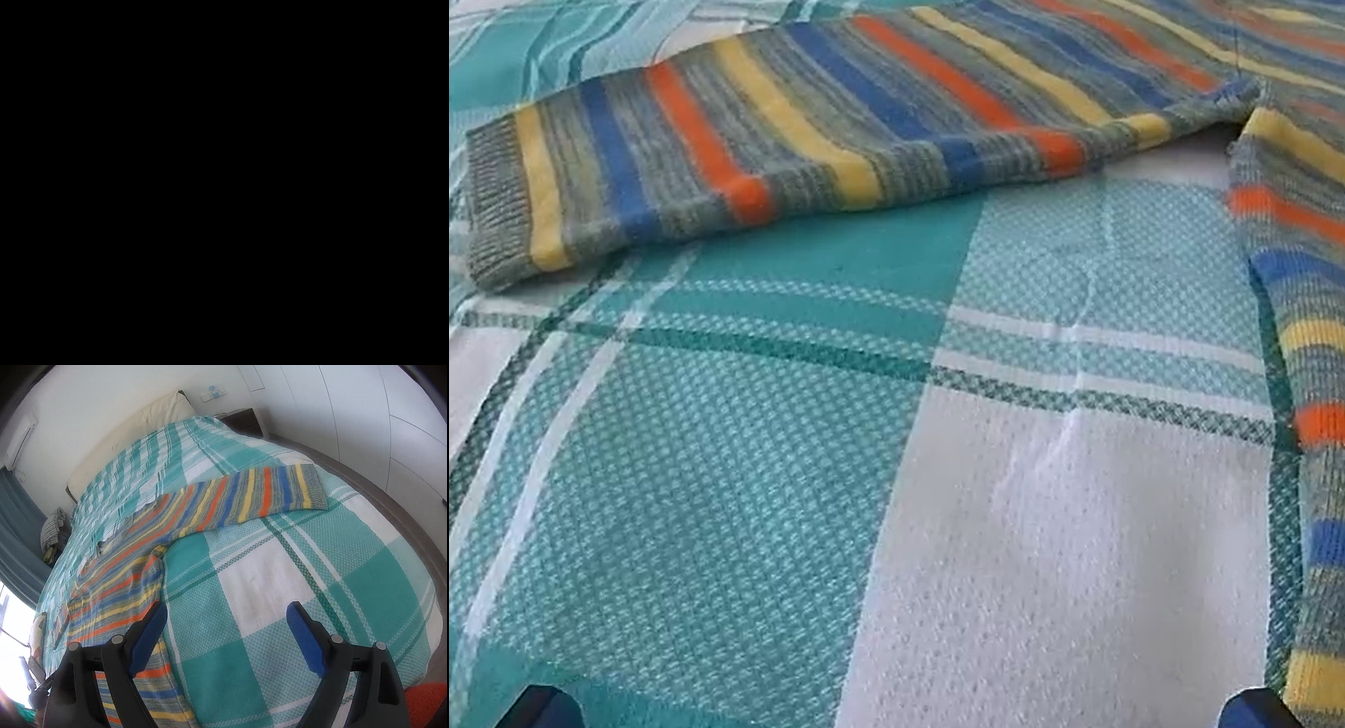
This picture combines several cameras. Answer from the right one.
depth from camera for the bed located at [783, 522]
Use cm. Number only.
14.3
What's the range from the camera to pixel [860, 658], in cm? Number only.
12.5
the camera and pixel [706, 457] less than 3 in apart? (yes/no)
no
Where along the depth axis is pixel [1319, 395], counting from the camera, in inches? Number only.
5.9
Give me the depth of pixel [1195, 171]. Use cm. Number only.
21.9
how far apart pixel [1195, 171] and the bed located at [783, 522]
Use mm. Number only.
163
